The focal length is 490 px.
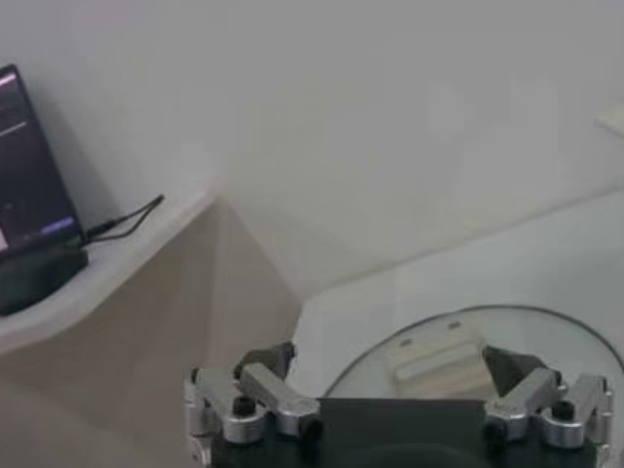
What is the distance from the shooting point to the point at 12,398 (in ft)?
2.915

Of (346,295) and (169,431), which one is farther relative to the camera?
(169,431)

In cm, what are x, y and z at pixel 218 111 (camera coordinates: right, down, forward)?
(-12.2, -16.3, 66.3)

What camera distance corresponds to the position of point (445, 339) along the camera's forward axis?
383 mm

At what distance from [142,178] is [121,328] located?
25.2 centimetres

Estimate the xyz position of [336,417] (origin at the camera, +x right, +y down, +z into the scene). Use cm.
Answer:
(0.8, 6.0, 15.8)

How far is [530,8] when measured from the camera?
1.791 feet

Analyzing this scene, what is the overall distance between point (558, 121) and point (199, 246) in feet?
1.729

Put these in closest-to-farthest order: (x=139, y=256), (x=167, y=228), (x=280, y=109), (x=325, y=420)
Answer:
(x=325, y=420), (x=139, y=256), (x=167, y=228), (x=280, y=109)

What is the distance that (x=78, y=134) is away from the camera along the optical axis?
0.711 metres

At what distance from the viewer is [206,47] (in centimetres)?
63.6

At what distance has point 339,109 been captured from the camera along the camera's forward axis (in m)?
0.634

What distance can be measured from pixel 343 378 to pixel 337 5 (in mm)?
436

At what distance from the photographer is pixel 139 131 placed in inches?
27.31

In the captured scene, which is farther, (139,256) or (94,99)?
(94,99)

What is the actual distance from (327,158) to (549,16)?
32.5 centimetres

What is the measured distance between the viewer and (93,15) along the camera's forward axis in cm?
64.9

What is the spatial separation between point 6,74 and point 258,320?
476mm

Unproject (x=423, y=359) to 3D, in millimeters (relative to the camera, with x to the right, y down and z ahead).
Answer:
(90, 101, 381)

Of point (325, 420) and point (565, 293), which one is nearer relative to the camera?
point (325, 420)

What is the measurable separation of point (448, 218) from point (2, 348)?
1.687 feet

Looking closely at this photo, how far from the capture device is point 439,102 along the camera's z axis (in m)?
0.607

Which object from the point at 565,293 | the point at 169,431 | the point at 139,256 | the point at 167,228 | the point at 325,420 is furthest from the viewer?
the point at 169,431
